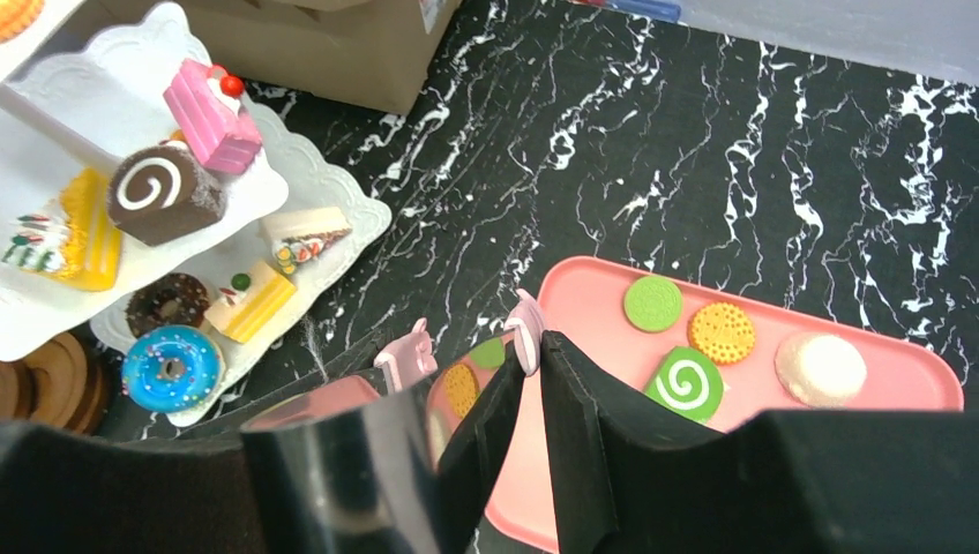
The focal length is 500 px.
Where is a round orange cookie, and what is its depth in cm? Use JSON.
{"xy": [722, 329], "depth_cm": 38.1}
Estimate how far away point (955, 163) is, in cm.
42.2
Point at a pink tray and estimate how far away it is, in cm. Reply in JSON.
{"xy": [912, 383], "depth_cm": 36.3}
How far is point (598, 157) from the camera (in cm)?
46.0
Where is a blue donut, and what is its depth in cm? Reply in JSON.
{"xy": [174, 362], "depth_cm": 38.5}
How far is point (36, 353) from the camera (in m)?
0.427
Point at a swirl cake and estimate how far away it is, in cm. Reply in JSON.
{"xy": [167, 201], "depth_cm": 29.6}
